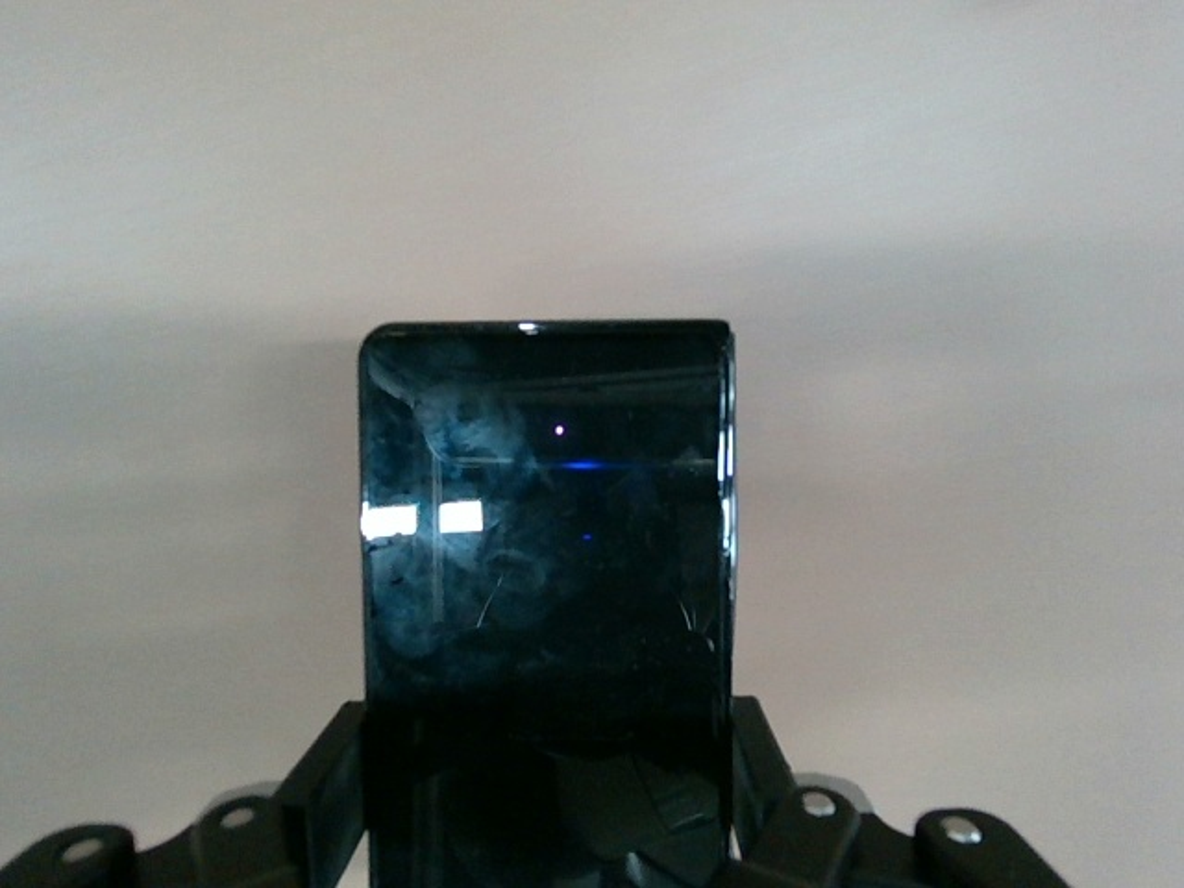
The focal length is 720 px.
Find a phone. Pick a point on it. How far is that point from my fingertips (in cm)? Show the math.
Where the fingertips would meet: at (552, 723), depth ≈ 16.4 cm
Phone: at (548, 500), depth ≈ 13.5 cm
Forward = object depth − fingertip depth = 13.5 − 16.4 = -2.9 cm
Right of the fingertips ≈ 0.1 cm
Down from the fingertips ≈ -5.3 cm
Total distance = √(forward² + right² + down²) = √((-2.9)² + 0.1² + (-5.3)²) = 6.0 cm
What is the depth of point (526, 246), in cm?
18.0
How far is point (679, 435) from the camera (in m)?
0.136
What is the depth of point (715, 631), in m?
0.137
